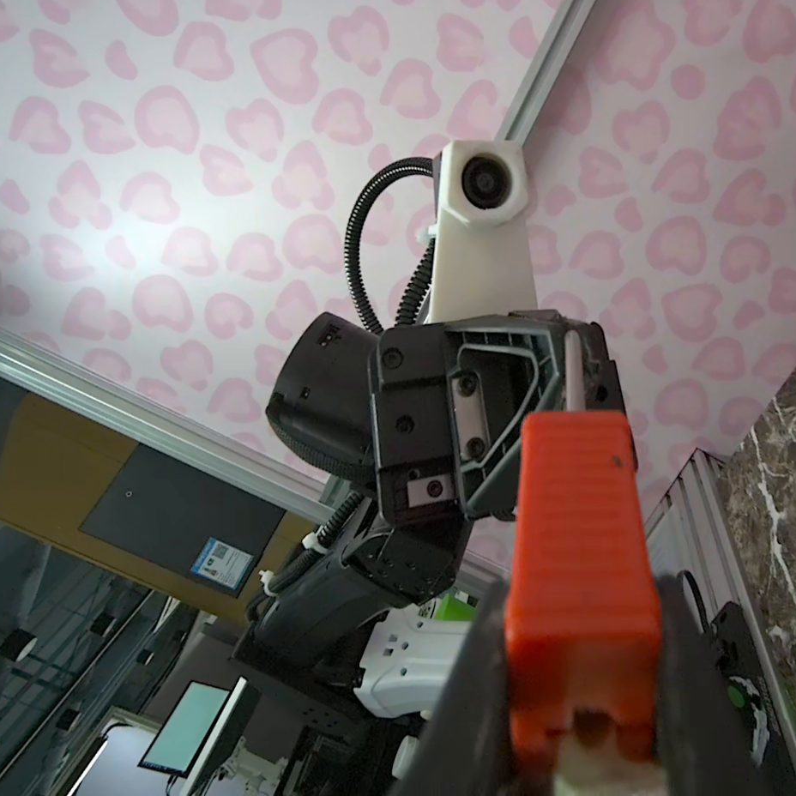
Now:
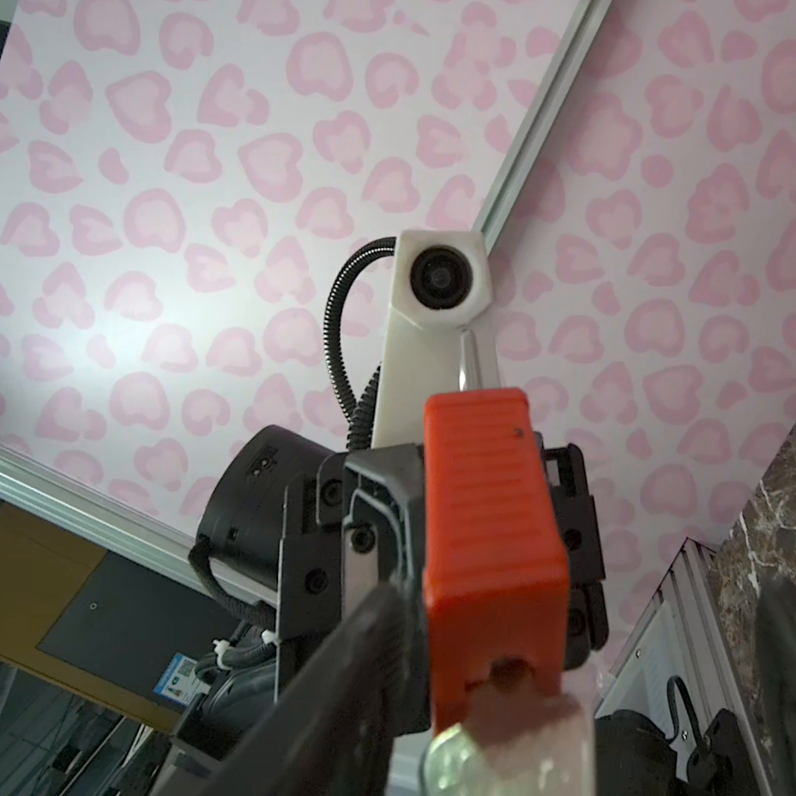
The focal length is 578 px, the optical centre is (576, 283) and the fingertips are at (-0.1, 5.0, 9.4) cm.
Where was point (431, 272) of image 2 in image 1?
[477, 176]
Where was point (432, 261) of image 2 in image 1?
[478, 167]
